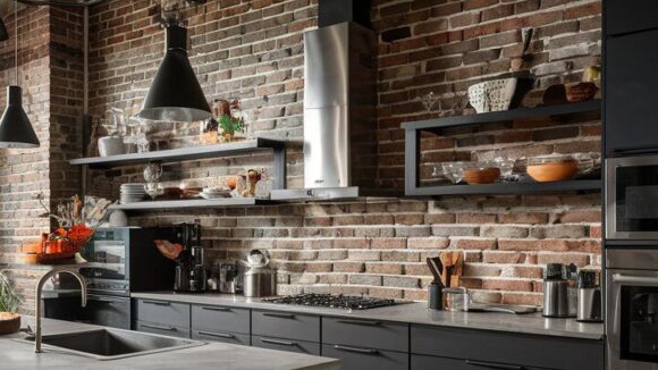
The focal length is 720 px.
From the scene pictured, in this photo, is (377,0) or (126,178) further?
(126,178)

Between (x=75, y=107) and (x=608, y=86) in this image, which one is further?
(x=75, y=107)

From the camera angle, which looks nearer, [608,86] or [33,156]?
[608,86]

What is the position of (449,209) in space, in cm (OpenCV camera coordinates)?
(70, 15, 436)

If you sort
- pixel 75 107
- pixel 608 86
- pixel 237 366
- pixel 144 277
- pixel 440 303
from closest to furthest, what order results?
pixel 237 366
pixel 608 86
pixel 440 303
pixel 144 277
pixel 75 107

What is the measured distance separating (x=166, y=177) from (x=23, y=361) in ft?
11.1

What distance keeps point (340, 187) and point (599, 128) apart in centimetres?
139

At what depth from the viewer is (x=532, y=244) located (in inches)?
160

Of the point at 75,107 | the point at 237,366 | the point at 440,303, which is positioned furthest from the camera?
the point at 75,107

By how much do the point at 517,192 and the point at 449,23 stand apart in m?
1.18

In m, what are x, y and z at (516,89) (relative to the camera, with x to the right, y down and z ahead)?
(0.96, -0.49, 3.94)

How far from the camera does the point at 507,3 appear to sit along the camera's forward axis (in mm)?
4234

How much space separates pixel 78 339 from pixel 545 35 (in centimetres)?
289

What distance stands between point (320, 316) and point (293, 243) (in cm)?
102

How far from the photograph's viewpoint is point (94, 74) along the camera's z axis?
20.5 feet

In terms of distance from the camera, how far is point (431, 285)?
4056mm

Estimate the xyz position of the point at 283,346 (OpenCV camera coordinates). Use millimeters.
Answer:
(-271, 952, 4191)

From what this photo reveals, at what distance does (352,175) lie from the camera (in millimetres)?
4360

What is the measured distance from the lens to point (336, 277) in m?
4.77

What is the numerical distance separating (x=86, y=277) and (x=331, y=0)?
9.13 feet

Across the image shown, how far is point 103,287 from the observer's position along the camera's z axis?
5.26 meters

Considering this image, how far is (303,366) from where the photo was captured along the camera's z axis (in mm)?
2429

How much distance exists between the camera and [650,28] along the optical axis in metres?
3.28
